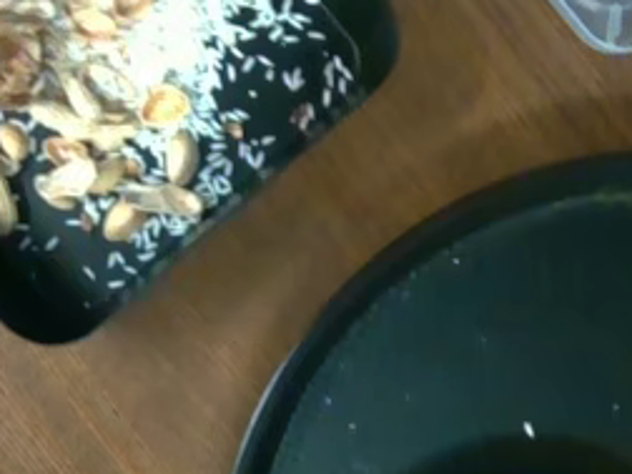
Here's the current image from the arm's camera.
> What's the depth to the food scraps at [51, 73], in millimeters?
337 millimeters
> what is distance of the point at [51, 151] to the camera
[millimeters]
338 millimeters
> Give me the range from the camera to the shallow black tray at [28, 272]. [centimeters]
33.9 centimeters
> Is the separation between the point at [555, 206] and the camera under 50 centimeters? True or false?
true
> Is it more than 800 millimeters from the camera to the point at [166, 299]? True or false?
false
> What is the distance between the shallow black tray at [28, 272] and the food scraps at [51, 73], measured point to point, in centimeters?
8.2 centimeters
